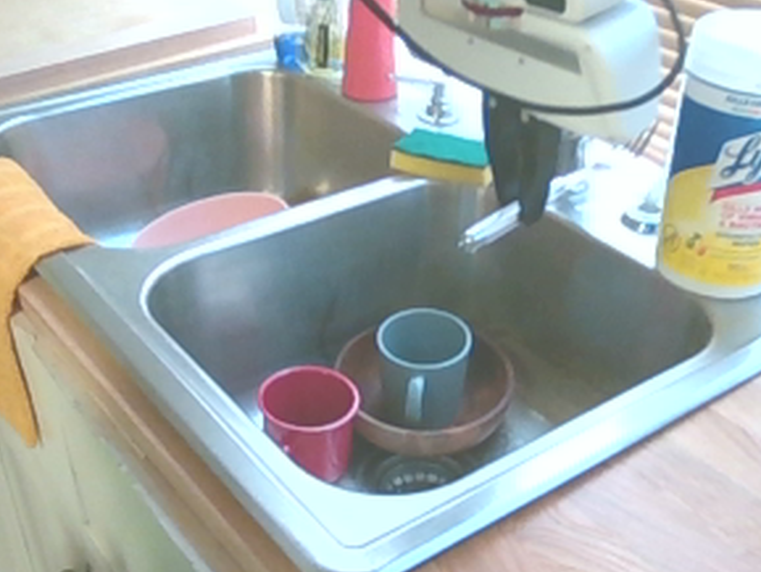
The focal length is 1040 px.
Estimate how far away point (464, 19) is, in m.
0.63
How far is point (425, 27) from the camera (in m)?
0.67
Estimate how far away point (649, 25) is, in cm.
55.2
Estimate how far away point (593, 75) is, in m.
0.56
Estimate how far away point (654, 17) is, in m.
0.55
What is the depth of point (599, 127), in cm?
58.4
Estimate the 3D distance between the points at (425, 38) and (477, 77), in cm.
5.0
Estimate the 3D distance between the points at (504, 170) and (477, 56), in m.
0.08
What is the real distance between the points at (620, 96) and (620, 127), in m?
0.02
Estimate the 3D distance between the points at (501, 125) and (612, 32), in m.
0.14
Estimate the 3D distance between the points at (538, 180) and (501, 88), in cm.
7.3
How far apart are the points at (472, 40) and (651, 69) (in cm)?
12.2
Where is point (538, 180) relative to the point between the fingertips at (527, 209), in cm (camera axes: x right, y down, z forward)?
0.3, -1.5, -3.1
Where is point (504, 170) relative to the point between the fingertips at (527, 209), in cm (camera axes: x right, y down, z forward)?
-1.9, -2.3, -2.1
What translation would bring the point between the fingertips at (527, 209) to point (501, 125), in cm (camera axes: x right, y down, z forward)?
-2.3, -4.8, -4.4
